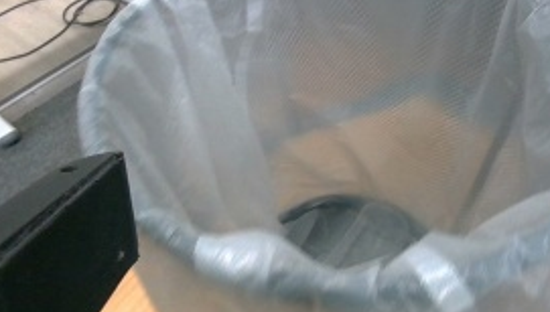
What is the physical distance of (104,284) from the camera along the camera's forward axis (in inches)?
3.42

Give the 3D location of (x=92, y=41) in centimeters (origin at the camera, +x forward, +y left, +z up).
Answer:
(181.7, 70.5, 44.5)

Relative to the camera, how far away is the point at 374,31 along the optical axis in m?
0.300

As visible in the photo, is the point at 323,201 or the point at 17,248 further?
the point at 323,201

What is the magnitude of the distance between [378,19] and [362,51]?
28 mm

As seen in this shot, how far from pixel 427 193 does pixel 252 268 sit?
282 millimetres

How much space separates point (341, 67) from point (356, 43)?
0.073 ft

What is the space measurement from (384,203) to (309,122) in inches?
4.89

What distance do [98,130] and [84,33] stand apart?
1.884m

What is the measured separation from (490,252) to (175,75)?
0.186 meters

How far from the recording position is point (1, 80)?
1.722 meters

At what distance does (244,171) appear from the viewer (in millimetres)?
317

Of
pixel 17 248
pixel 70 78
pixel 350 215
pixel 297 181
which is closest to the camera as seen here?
pixel 17 248

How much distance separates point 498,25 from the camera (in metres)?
0.240

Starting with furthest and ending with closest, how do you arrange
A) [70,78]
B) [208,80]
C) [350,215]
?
[70,78] → [350,215] → [208,80]

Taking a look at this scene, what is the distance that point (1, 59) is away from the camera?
71.20 inches

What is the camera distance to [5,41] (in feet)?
6.192

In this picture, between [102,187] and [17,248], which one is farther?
[102,187]

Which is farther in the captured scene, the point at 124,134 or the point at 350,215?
the point at 350,215

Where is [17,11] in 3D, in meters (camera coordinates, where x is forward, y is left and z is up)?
(2.028, 1.094, 0.619)

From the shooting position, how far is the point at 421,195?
1.249 ft

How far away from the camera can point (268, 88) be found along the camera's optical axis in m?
0.325

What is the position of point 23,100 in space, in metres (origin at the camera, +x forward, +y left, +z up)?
(1.629, 0.866, 0.191)
